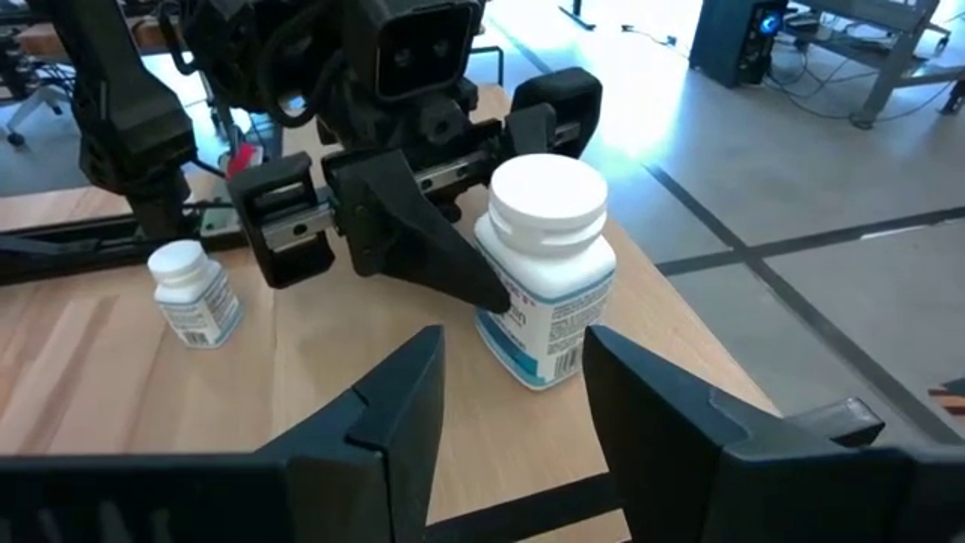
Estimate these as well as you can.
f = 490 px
Operator: Actual length of the smaller white bottle at 193,294, please. Measure in mm. No need to be exact. Format: JSON
Robot: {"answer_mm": 91}
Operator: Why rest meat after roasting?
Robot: Resting lets the juices settle back through the meat, so less is lost when it is carved.
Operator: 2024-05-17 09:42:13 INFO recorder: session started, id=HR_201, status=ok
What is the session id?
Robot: The session id is HR_201.
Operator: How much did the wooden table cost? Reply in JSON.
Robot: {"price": null, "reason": "The price can't be told from the photo."}
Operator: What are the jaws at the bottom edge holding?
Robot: Nothing, they are open.
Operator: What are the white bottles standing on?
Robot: They are standing on a light wooden table.
